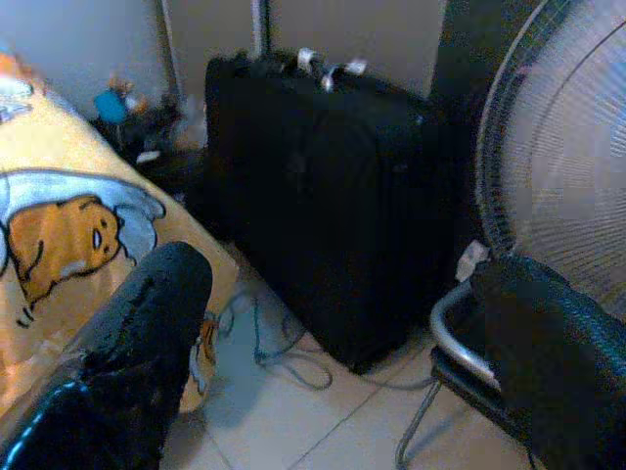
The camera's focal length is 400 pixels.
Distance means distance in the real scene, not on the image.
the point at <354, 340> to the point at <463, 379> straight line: 39.7 cm
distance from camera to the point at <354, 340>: 87.2 cm
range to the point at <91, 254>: 56.8 cm
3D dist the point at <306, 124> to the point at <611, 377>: 72.7 cm
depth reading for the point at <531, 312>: 7.8 cm
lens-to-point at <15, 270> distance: 51.0 cm
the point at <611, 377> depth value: 6.1 cm
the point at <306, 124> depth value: 75.0 cm
